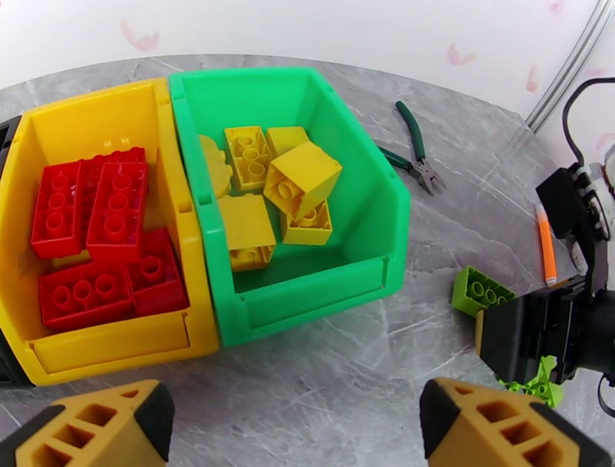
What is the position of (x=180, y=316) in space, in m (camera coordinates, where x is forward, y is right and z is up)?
(0.148, -0.058, -0.037)

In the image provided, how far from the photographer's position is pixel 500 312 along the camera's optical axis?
0.180 meters

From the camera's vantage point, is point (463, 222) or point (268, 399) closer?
point (268, 399)

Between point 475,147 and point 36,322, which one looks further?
point 475,147

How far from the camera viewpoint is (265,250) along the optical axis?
203 mm

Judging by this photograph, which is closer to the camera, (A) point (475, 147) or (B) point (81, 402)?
(B) point (81, 402)

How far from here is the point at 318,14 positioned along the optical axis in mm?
339

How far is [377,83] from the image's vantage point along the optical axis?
0.407 meters

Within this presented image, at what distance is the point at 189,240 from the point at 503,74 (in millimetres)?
625

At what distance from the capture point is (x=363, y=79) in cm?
40.2

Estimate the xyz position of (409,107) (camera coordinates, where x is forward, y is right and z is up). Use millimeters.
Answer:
(390, 149, 181)

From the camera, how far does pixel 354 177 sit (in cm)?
21.3

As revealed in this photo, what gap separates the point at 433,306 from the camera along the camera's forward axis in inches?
9.36

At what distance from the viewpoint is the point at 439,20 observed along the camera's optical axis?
35.5 cm

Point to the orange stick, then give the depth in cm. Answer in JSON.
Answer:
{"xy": [546, 250], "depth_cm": 30.5}

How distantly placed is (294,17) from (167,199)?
1.082 feet

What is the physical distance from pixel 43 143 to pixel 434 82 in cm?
55.1

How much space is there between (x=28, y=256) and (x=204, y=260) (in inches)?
4.74
